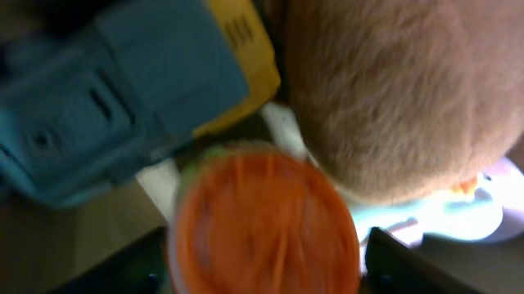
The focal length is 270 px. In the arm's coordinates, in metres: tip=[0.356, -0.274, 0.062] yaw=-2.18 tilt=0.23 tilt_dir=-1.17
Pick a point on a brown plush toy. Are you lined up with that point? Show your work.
Brown plush toy: at (404, 66)
Spot straight below the gripper: (260, 241)
Gap right in the picture ≈ 0.035 m
Gap up in the picture ≈ 0.061 m
Picture right, in the arm's axes = (cos(yaw), sin(yaw)) = (cos(-2.18), sin(-2.18)) = (-0.572, -0.820)
Picture up, in the arm's axes = (-sin(yaw), cos(yaw)) = (0.820, -0.572)
Move = gap right * picture right + gap up * picture up = 0.035 * (-0.572, -0.820) + 0.061 * (0.820, -0.572) = (0.030, -0.064) m
Goal = tip + move = (0.356, -0.274) + (0.030, -0.064) = (0.386, -0.338) m
Length of the move = sqrt(0.030^2 + (-0.064)^2) = 0.071 m
Lined up (within 0.02 m)? 0.071 >= 0.02, so no
